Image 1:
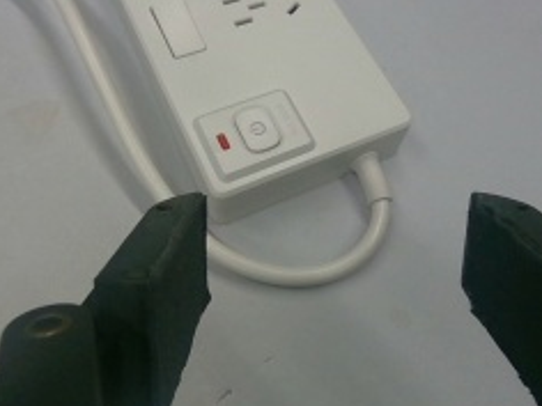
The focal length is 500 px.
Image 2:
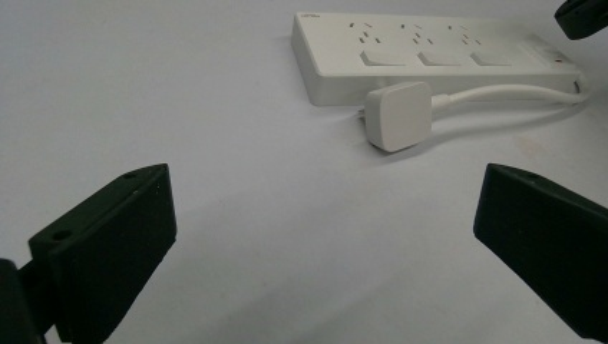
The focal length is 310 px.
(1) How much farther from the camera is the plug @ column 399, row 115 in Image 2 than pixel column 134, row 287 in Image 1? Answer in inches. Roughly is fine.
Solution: 4
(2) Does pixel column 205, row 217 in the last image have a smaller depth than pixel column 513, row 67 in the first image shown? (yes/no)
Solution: Yes.
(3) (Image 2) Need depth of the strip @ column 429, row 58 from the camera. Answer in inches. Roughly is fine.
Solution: 9
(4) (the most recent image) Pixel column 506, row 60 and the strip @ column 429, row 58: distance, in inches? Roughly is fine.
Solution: 3
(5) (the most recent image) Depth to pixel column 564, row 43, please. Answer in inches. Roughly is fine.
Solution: 13
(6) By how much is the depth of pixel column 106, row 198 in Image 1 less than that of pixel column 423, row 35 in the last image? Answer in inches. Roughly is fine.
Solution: 2
